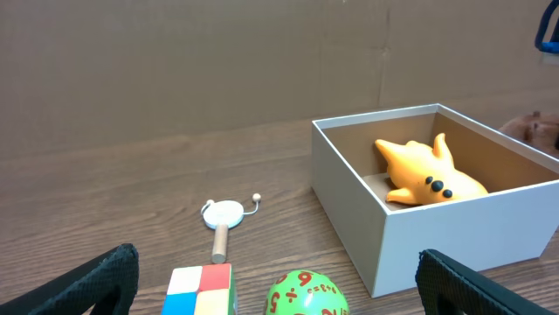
(1) Taking the small colour cube seen at x=201, y=291 as reference, does the brown plush animal seen at x=533, y=128 lie to the right or left of it in the picture?
Solution: Right.
(2) Measured from the camera, is the brown plush animal seen at x=533, y=128 farther or closer than the small colour cube seen at x=201, y=291?
Solution: Farther.
(3) Seen from the wrist camera, is moving the wooden handle seen at x=220, y=240 toward the brown plush animal seen at x=533, y=128 a move to the right or to the left?
Solution: Right.
(4) After a forward step of 0.3 metres, would the gripper's fingertips sit short of the wooden handle seen at x=220, y=240? Write 1 for yes and 0 for no.
Solution: 0
